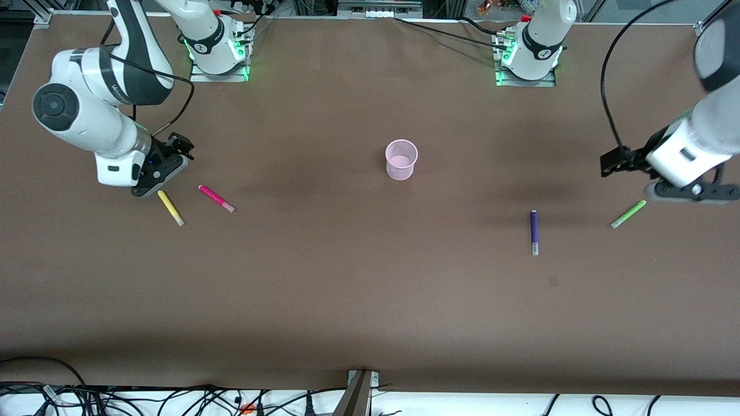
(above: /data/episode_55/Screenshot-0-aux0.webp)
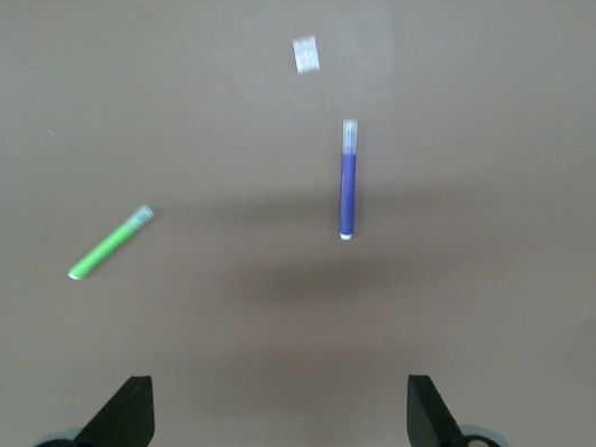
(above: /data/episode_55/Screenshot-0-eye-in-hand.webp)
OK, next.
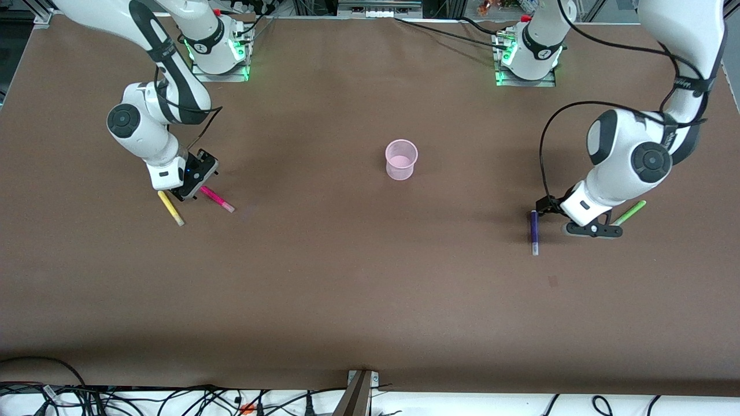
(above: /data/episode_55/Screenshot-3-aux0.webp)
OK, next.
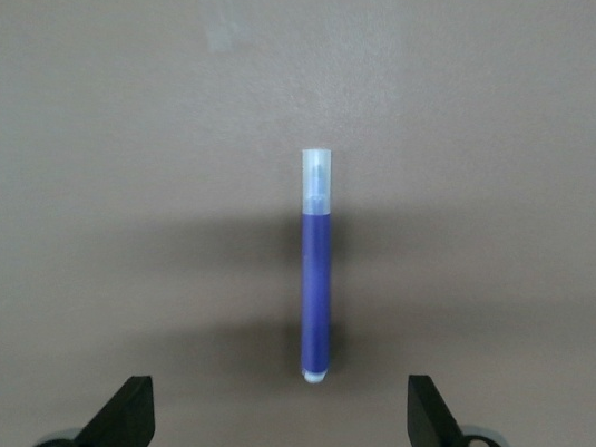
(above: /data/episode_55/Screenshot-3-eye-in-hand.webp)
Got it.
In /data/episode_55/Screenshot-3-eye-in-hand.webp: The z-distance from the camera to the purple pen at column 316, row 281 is 24.2cm.
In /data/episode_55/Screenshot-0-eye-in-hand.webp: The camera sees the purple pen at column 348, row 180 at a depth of 48.1cm.
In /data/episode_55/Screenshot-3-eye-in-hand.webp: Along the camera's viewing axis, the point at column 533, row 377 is 25.3cm out.
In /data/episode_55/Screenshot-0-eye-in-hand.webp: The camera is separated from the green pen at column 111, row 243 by 51.6cm.
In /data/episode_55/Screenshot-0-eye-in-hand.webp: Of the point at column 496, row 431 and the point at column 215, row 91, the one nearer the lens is the point at column 215, row 91.
